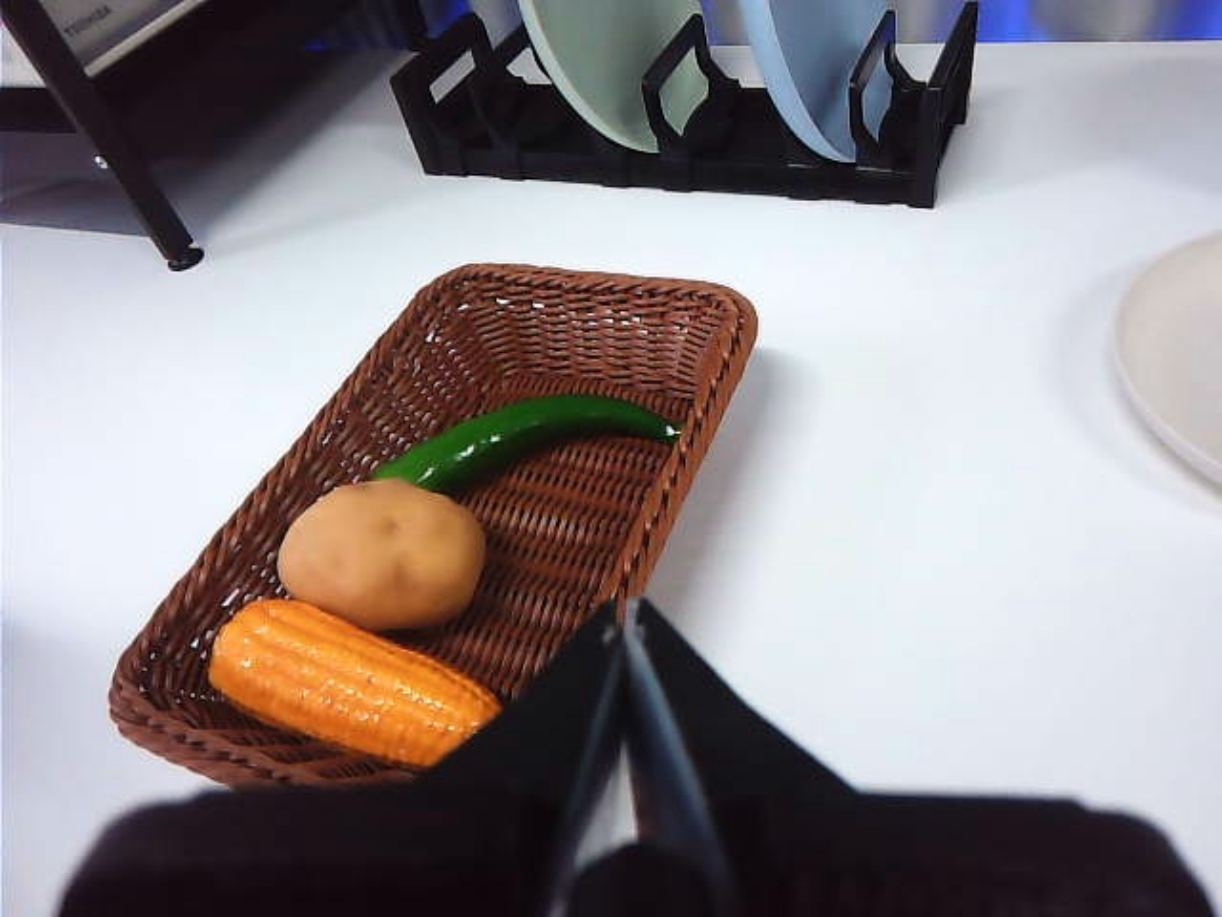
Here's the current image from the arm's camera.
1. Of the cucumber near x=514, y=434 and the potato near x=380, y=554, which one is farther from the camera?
the cucumber
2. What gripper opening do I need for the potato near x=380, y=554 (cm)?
8.1 centimetres
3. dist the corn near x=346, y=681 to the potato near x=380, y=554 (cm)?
5.0 centimetres
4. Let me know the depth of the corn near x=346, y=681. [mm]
322 millimetres
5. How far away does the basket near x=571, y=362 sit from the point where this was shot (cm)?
48.2 centimetres
